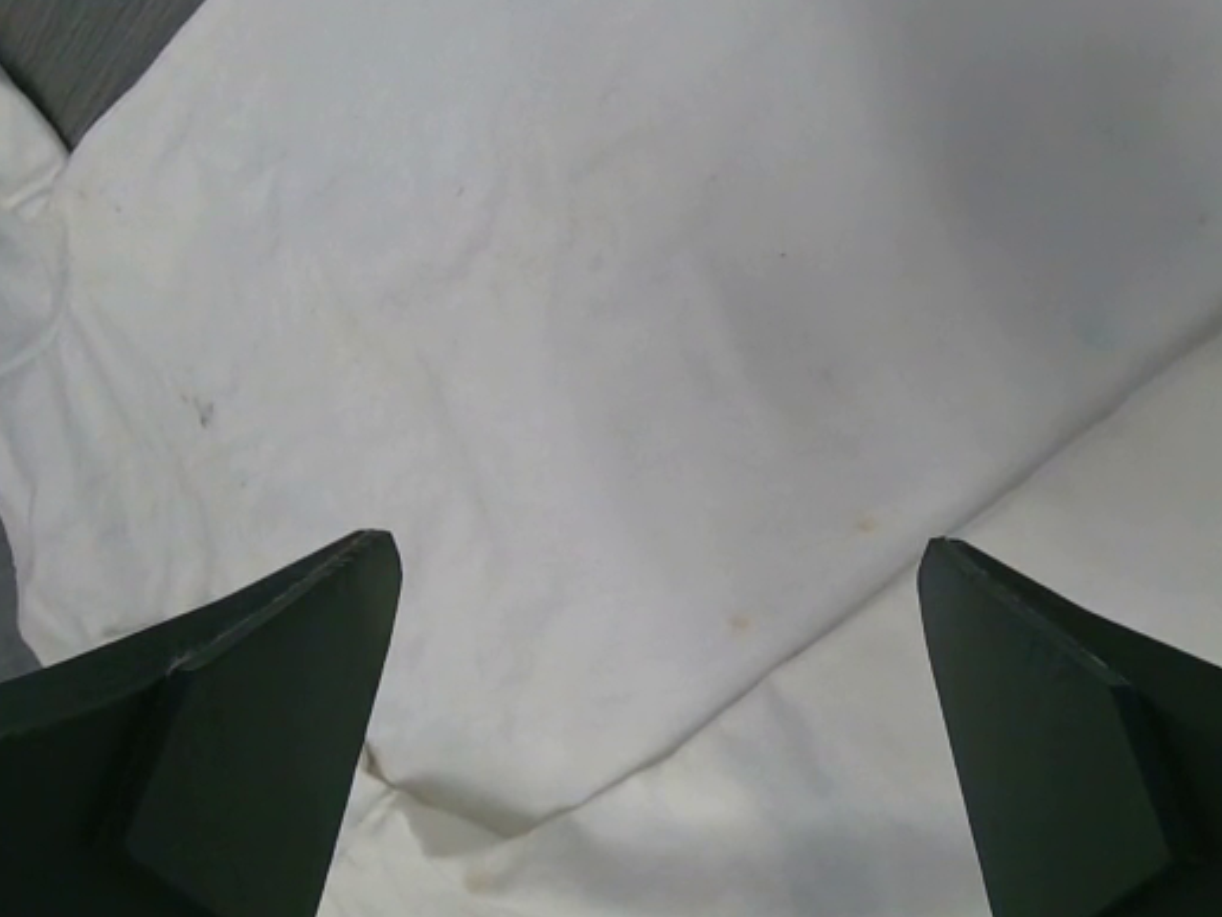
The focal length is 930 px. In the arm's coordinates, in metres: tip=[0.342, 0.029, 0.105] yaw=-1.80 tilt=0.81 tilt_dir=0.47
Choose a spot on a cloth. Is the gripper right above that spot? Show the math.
Cloth: pixel (642, 242)
Where the gripper would land: (866, 433)
Offset right in the picture: about -0.063 m
Offset up in the picture: about 0.041 m
Picture right, in the arm's axes = (cos(yaw), sin(yaw)) = (cos(-1.80), sin(-1.80)) = (-0.227, -0.974)
Picture up, in the arm's axes = (-sin(yaw), cos(yaw)) = (0.974, -0.227)
Move = offset right * picture right + offset up * picture up = -0.063 * (-0.227, -0.974) + 0.041 * (0.974, -0.227) = (0.054, 0.052) m
Target = tip + move = (0.342, 0.029) + (0.054, 0.052) = (0.396, 0.081) m
Distance to move = sqrt(0.054^2 + 0.052^2) = 0.075 m
Lined up (within 0.02 m)? 0.075 >= 0.02, so no
